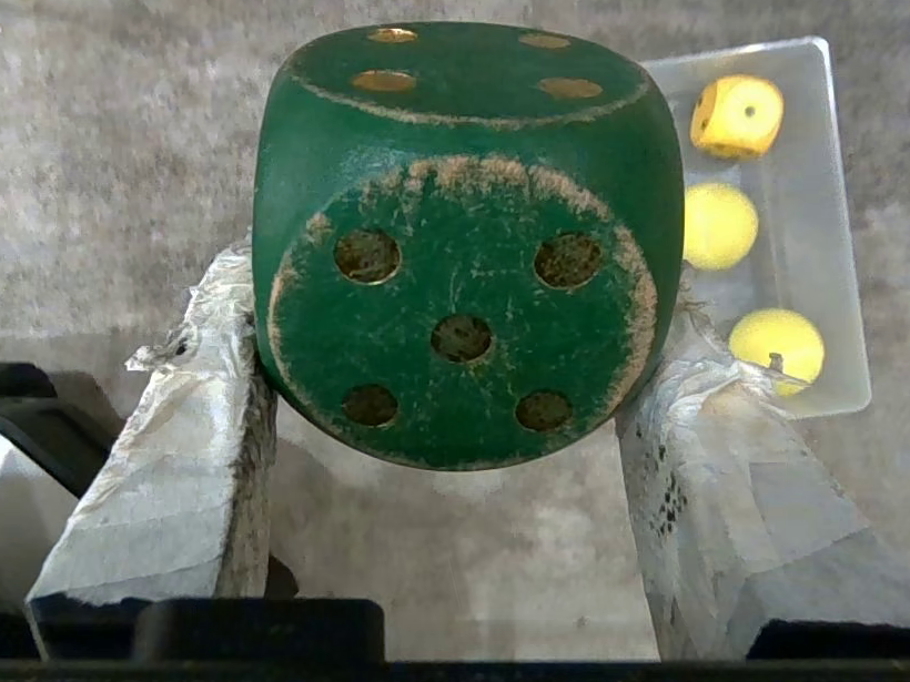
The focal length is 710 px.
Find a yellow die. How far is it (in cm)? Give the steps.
Pixel: (735, 130)
Endpoints: (696, 107), (779, 126)
Apparent size = sqrt((779 - 696)^2 + (126 - 107)^2) = 85 px
Real size ≈ 6.1 cm
Depth = focal length * real size / apparent size = 710 * 6.1 / 85 = 51.0 cm
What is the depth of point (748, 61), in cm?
51.0
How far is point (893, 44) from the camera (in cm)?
56.5
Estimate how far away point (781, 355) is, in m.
0.51
